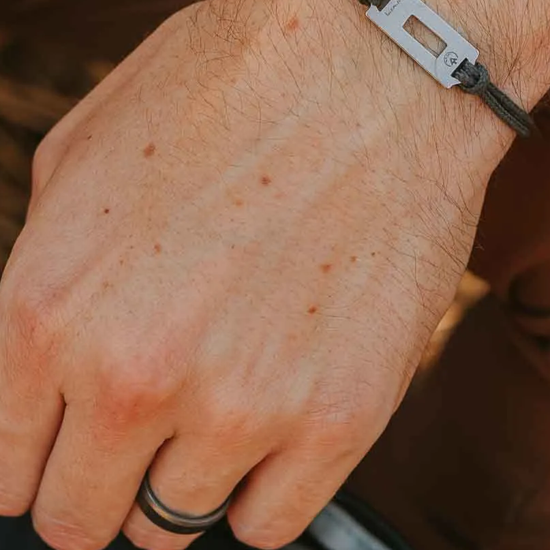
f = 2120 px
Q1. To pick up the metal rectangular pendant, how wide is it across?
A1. 0.010m

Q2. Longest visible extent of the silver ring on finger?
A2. 0.018m

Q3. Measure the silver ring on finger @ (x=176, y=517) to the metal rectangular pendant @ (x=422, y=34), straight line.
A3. 0.118m

